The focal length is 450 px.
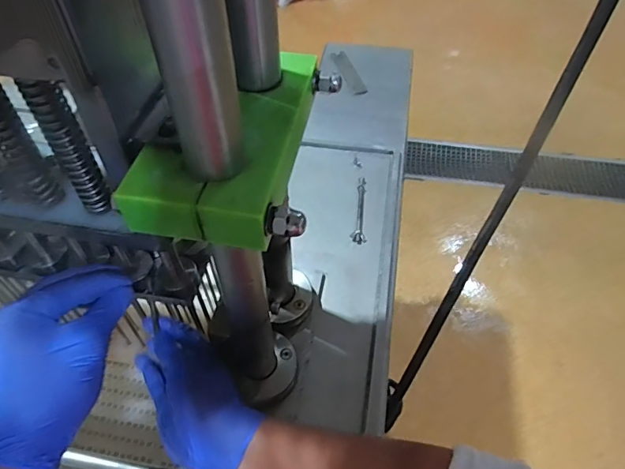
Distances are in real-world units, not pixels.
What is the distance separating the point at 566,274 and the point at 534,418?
0.601 metres

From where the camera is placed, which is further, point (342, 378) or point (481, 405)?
point (481, 405)

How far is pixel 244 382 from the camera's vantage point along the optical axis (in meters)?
0.468

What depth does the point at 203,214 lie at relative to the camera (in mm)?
247

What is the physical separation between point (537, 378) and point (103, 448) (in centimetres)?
137.1

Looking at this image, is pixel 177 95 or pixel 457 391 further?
pixel 457 391

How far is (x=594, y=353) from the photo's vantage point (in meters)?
1.549

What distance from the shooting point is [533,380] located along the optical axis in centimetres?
149.7

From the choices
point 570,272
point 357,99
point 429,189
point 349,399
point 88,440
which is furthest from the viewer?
point 429,189

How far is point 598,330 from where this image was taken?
1607 millimetres

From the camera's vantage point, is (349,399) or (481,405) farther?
(481,405)

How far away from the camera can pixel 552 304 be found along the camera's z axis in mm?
1667

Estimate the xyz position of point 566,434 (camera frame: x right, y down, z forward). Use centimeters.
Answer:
(77.7, 61.1, 138.3)

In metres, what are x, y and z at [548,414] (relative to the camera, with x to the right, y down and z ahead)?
(0.745, 0.566, 1.427)

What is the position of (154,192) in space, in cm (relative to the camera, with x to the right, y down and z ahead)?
(-8.7, -2.3, 24.9)

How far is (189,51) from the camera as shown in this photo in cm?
20.5

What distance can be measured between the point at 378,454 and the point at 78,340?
0.785ft

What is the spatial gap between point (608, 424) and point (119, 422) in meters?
1.444

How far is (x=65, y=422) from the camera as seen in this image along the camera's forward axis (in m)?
0.293

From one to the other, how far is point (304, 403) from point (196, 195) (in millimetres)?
312

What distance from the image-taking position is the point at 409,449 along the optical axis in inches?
14.10

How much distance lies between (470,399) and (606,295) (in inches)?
27.15

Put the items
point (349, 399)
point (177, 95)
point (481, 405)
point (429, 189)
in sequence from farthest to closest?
1. point (429, 189)
2. point (481, 405)
3. point (349, 399)
4. point (177, 95)
